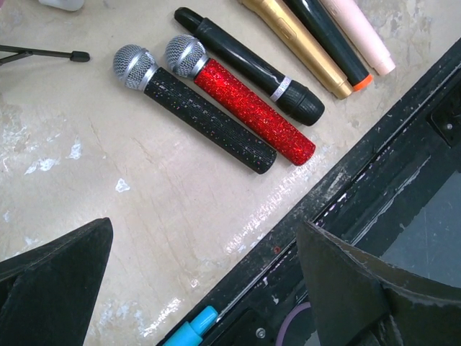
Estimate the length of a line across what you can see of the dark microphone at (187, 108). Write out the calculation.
Actual size ≈ 22.9 cm
Edges: (117, 53), (266, 170)
Size in pixels = sqrt((266 - 117)^2 + (170 - 53)^2) = 189 px
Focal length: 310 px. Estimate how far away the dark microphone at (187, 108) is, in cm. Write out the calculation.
Distance from the camera = focal length * actual size / size in pixels = 310 * 22.9 / 189 = 37.6 cm
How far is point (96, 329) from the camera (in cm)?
37.6
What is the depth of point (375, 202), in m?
0.474
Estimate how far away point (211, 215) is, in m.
0.417
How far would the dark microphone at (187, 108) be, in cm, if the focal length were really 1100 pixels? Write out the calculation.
Distance from the camera = focal length * actual size / size in pixels = 1100 * 22.9 / 189 = 133.3 cm
